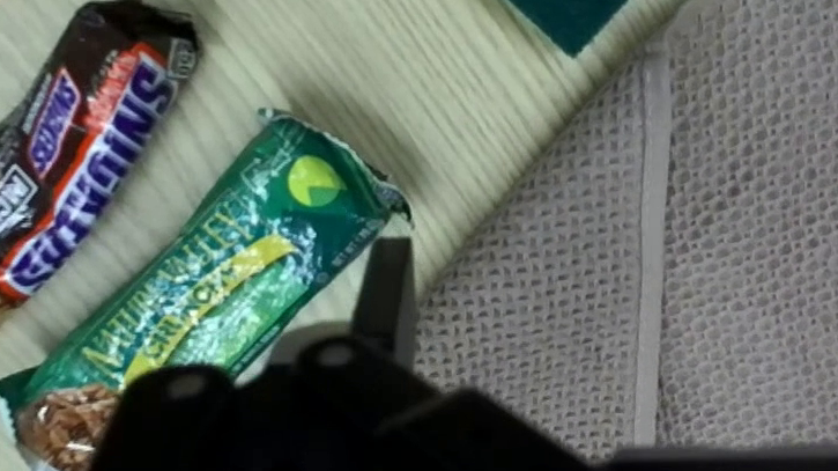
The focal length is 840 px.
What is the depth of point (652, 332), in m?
0.265
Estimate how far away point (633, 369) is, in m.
0.270
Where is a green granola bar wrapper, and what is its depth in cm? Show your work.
Position in the image: (231, 262)
Edges: (15, 443), (355, 154)
Apparent size = √((355 - 15)² + (443 - 154)²) = 446 px
Actual size ≈ 13.0 cm
Distance = focal length × actual size / apparent size = 840 × 13.0 / 446 = 24.5 cm
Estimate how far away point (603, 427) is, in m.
0.276
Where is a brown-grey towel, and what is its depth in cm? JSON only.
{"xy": [776, 111], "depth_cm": 25.8}
